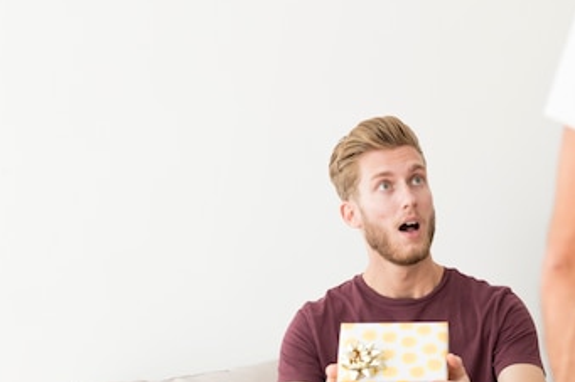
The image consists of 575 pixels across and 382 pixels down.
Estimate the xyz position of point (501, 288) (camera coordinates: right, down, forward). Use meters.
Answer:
(0.46, 0.21, 2.69)

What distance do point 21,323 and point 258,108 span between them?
91 centimetres

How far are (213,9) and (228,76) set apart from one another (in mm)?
198

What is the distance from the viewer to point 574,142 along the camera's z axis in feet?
4.01

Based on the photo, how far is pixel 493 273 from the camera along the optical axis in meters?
3.56

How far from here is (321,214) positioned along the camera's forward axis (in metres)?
3.60

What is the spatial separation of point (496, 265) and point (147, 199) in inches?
39.7

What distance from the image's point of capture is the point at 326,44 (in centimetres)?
363

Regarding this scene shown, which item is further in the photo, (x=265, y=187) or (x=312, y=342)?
(x=265, y=187)

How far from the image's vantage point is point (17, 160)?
3.66 m

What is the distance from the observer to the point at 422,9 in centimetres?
362

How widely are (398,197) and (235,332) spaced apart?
3.53ft

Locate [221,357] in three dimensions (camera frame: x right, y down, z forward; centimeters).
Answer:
(-19, 48, 364)

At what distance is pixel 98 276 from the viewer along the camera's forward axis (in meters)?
3.64

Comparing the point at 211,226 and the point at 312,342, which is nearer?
the point at 312,342

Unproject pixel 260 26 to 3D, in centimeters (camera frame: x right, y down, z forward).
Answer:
(-8, -47, 365)

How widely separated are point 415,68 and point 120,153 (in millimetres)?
874

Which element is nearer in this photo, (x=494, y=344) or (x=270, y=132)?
(x=494, y=344)

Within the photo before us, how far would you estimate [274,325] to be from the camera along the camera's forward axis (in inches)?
142

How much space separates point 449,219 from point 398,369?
1.45 m

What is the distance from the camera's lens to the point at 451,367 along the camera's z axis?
7.31 feet
